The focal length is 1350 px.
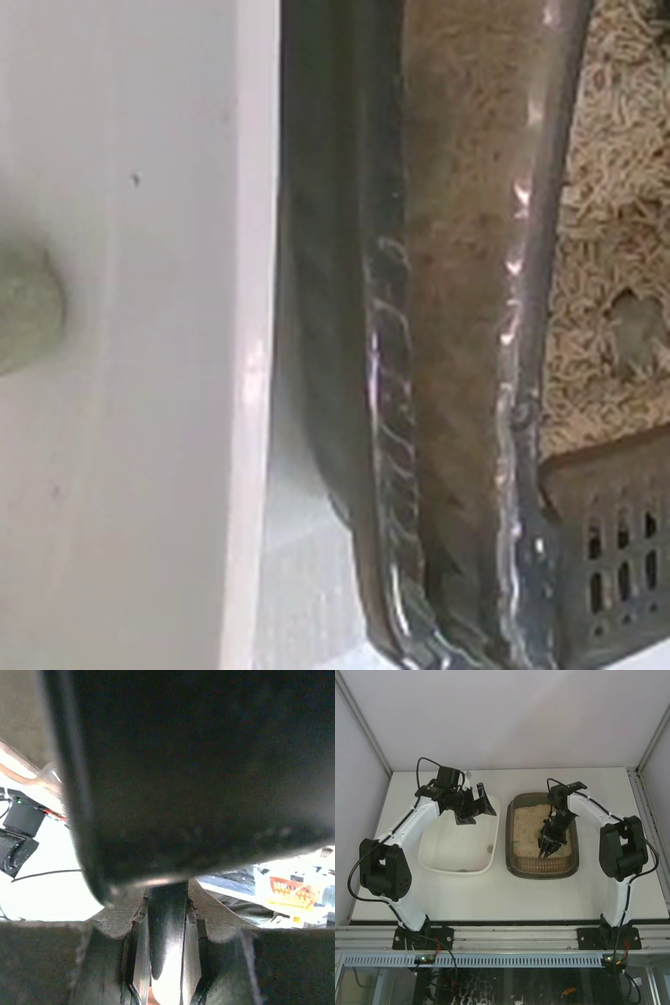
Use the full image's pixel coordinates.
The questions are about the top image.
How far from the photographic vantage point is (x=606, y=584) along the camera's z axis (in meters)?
0.344

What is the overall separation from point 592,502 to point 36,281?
0.147 metres

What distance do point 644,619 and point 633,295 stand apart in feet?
0.303

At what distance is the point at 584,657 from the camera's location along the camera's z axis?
1.135ft

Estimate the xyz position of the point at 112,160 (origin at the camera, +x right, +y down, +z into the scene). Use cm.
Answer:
(-4.2, -3.3, 25.6)

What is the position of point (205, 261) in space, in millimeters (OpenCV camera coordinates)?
(-23, -13, 238)

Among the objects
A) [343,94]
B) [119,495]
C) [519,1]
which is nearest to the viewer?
[519,1]

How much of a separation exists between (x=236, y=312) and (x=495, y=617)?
0.112 m

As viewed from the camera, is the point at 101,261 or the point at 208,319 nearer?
the point at 208,319

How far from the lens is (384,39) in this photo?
9.74 inches

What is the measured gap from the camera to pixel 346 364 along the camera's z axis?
28.8cm

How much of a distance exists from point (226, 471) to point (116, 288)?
4.5 centimetres

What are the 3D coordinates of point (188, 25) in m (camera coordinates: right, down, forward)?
(-0.025, -0.052, 0.223)

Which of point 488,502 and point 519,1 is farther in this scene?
point 488,502

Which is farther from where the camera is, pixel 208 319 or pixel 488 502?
pixel 488 502

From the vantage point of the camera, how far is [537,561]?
302 millimetres

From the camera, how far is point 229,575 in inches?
10.07

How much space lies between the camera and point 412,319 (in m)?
0.272

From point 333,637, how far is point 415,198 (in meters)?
0.183

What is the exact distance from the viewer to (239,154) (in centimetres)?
22.2

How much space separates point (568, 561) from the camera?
1.081 feet

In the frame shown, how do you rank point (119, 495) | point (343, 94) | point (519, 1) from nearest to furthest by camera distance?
point (519, 1)
point (343, 94)
point (119, 495)

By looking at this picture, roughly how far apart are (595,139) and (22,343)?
0.556 feet
